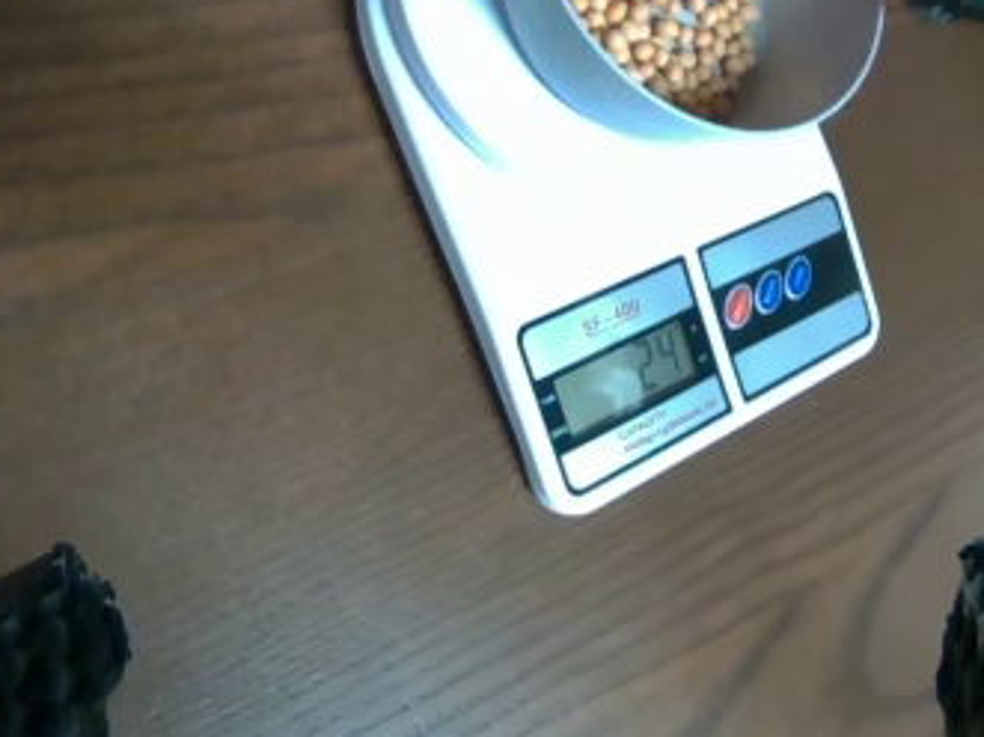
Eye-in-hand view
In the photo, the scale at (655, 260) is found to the right of the gripper.
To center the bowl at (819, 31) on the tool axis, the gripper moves nine centimetres right and one centimetre up.
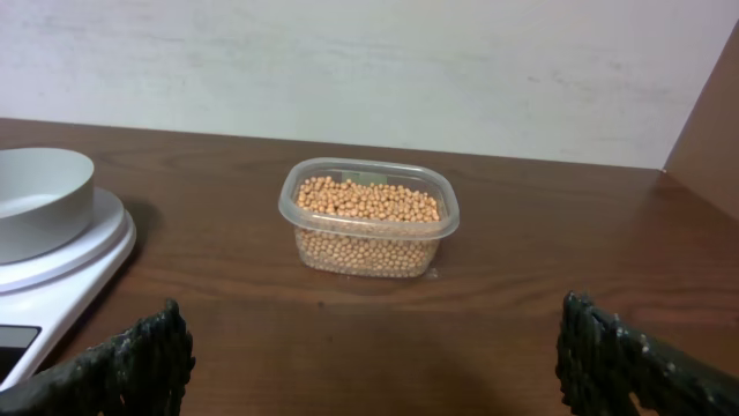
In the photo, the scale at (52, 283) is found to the left of the gripper.
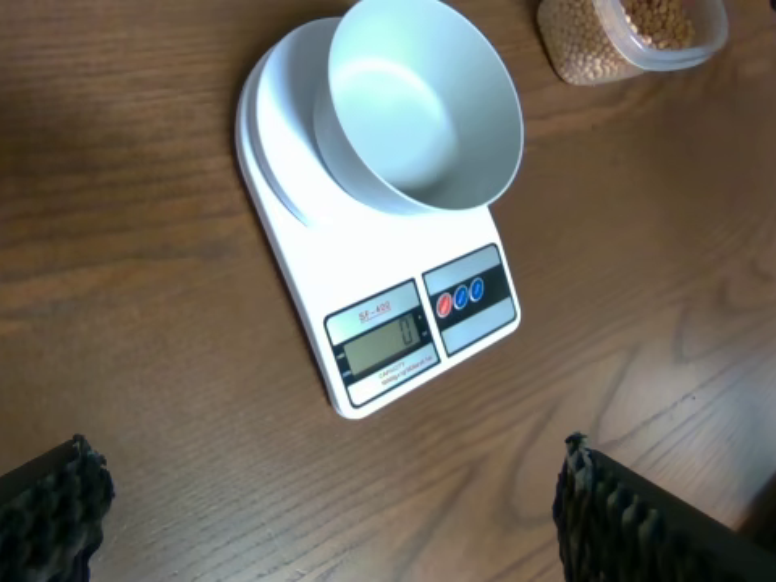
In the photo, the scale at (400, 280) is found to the right of the gripper.
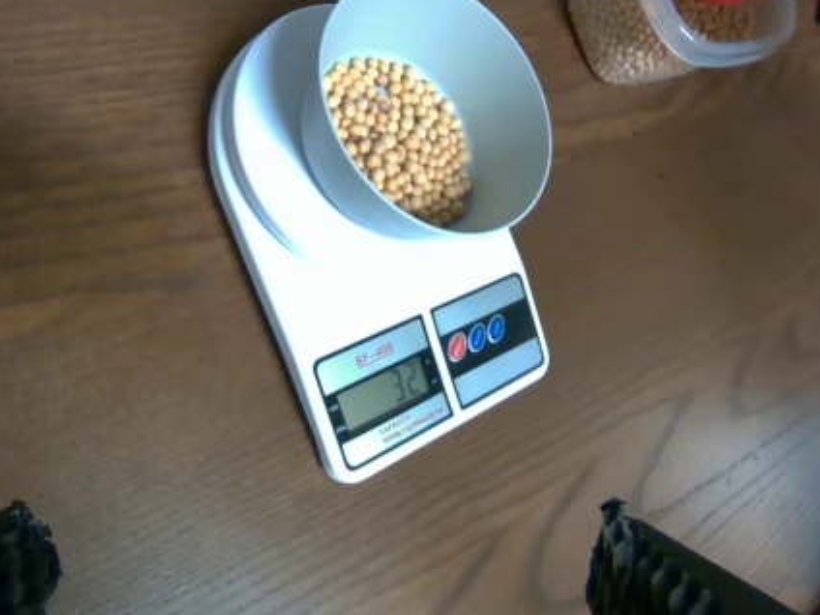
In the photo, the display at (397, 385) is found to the right of the gripper.
